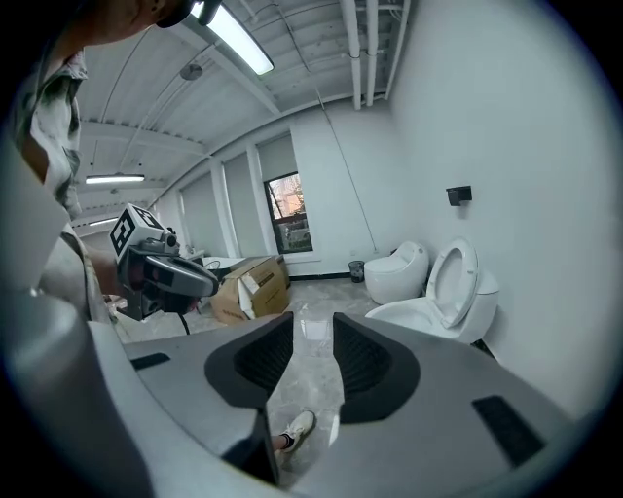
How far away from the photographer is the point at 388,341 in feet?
0.213

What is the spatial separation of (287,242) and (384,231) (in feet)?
5.676

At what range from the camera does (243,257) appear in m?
2.916

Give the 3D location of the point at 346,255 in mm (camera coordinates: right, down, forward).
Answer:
(504, 173, 2273)

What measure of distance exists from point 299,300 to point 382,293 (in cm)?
108.6

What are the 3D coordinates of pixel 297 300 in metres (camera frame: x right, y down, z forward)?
(-0.228, 0.766, 1.934)

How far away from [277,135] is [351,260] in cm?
249.0

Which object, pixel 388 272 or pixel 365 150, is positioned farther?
pixel 365 150

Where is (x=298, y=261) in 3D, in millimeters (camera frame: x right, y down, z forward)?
(-270, 291, 2510)

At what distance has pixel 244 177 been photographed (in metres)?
2.512

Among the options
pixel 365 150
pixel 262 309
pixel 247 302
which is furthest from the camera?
pixel 365 150

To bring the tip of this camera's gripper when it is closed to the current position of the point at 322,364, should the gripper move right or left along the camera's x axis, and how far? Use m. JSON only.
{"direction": "right", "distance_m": 0.073}

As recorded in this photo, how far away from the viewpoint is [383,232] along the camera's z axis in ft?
6.722

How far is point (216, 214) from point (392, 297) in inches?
135.82

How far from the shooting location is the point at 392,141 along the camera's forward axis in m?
1.715

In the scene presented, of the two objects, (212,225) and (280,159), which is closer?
(280,159)

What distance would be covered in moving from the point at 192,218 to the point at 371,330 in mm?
4335

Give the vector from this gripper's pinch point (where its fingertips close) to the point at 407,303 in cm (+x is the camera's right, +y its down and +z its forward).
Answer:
(64.9, 35.8, 76.5)

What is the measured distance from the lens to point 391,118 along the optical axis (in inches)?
64.24

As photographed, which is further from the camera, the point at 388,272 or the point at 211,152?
the point at 211,152

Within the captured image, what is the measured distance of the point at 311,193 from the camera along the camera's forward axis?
7.193 feet

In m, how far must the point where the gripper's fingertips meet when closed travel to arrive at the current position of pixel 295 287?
2.329

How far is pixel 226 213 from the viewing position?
2711 mm

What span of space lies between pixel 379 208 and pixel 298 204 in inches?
53.73

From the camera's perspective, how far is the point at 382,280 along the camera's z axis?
1.353 metres

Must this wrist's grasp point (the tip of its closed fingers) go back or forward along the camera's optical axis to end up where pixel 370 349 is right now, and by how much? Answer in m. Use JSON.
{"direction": "back", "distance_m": 0.039}

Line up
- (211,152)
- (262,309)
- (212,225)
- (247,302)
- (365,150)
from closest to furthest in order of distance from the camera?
(247,302) → (262,309) → (365,150) → (211,152) → (212,225)
